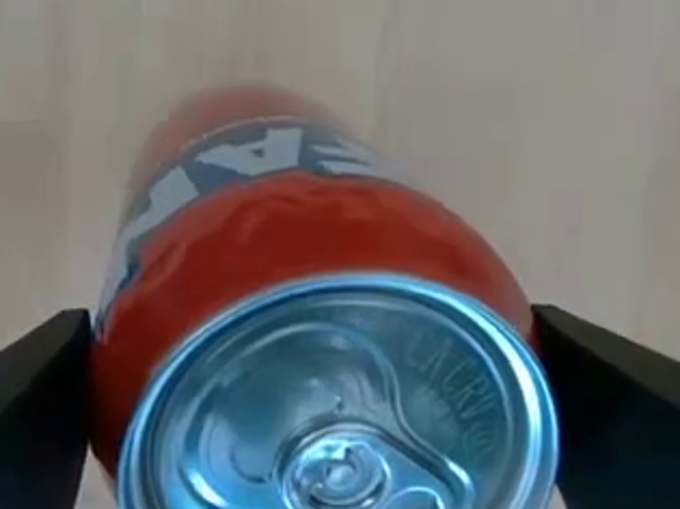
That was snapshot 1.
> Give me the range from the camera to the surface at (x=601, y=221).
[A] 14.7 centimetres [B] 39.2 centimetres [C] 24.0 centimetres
C
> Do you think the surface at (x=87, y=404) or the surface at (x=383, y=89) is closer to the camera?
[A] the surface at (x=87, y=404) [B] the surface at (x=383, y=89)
A
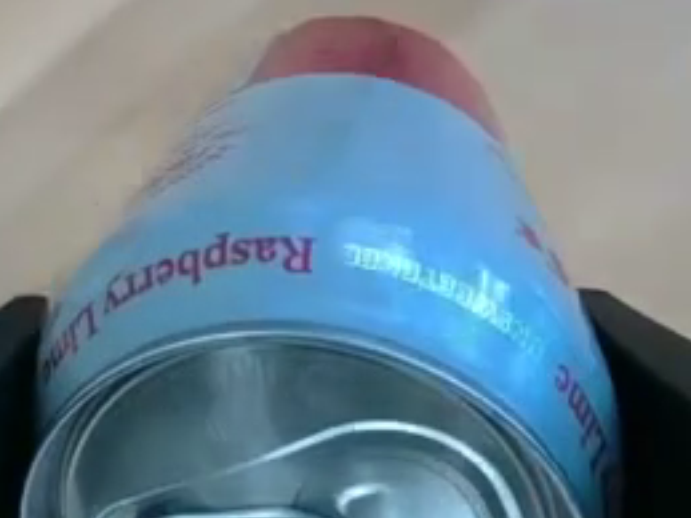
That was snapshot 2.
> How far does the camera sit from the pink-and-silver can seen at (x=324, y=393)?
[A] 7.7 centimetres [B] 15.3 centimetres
A
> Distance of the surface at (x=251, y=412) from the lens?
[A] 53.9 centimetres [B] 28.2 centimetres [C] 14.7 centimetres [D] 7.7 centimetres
D
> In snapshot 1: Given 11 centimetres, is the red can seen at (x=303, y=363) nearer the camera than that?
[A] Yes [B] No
A
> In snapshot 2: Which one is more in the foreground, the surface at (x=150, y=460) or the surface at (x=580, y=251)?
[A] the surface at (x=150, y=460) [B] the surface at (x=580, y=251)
A
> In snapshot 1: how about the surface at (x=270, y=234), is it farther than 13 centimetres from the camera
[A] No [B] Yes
A
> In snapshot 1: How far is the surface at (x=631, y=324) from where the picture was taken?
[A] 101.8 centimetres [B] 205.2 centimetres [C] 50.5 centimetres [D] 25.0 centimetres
D
